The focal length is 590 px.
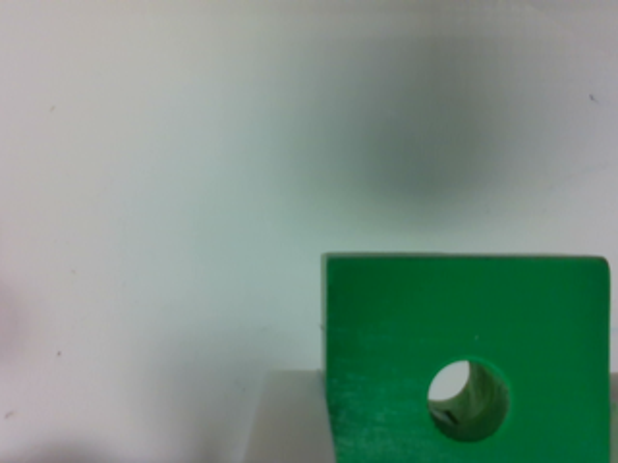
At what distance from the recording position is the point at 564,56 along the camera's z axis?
230 mm

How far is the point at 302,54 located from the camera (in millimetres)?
227

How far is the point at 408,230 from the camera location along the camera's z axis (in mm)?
229

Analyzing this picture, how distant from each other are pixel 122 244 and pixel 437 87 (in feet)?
0.440

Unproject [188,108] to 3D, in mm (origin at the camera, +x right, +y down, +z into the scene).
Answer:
(-46, -46, 225)

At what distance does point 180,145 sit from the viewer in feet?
0.739

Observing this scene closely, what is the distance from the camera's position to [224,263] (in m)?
0.226

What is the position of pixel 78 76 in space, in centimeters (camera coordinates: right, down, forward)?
(-8.7, -5.8, 22.4)

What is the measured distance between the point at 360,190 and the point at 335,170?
12 mm

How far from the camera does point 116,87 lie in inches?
8.83

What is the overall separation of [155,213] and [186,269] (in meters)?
0.024

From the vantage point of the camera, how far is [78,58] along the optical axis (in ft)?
0.734

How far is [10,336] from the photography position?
22.4cm

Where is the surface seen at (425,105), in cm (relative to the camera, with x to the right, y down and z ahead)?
(4.4, -4.8, 22.8)

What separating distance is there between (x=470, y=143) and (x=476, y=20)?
0.047 meters

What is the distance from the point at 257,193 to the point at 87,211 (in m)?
0.064

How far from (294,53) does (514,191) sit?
10.0 cm

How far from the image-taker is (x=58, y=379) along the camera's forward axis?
0.736 ft
